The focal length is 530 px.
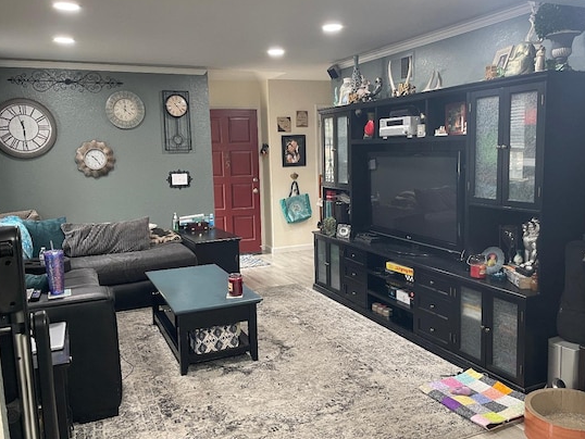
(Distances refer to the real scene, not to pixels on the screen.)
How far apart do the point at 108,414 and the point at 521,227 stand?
2.76 metres

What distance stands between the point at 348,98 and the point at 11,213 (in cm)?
364

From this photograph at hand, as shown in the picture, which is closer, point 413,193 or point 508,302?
point 508,302

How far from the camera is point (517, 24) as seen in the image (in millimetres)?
3530

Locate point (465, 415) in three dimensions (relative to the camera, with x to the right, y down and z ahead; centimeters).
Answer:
(96, 109, 291)

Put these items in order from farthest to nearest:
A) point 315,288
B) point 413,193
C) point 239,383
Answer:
1. point 315,288
2. point 413,193
3. point 239,383

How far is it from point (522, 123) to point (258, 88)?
196 inches

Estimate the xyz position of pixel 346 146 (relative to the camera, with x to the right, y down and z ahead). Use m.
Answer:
(0.52, -0.71, 5.05)

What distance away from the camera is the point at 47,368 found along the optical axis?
1.32 metres

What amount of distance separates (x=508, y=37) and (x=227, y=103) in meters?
4.48

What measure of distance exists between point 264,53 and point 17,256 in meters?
4.38

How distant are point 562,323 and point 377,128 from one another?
7.85 feet

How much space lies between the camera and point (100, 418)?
299 centimetres

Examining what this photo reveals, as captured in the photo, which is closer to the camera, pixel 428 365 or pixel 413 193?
pixel 428 365

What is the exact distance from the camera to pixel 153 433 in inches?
112

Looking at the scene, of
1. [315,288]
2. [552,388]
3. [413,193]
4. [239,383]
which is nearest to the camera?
[552,388]

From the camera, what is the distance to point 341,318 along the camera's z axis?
4659mm

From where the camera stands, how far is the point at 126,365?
3.73 meters

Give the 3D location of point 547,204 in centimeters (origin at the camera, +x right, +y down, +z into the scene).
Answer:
(147, -8, 300)

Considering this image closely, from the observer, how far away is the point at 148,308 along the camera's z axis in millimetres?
5131

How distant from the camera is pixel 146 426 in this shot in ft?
9.56

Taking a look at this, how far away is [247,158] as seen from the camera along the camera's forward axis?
25.0 ft

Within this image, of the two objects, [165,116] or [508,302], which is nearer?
[508,302]
